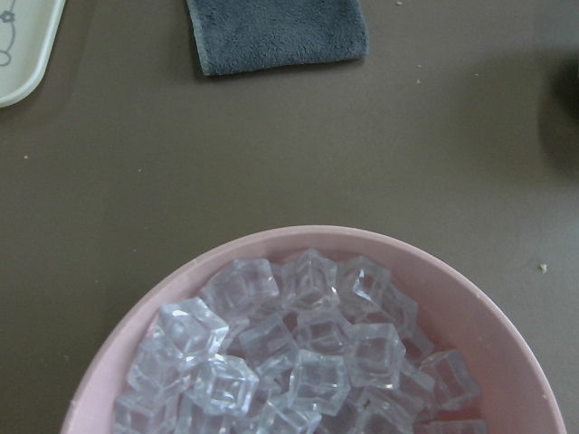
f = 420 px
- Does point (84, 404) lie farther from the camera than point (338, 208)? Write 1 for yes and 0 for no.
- 0
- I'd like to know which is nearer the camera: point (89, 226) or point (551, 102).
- point (89, 226)
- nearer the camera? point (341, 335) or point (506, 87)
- point (341, 335)
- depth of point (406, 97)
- around 308 millimeters
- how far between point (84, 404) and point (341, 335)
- around 115 millimeters
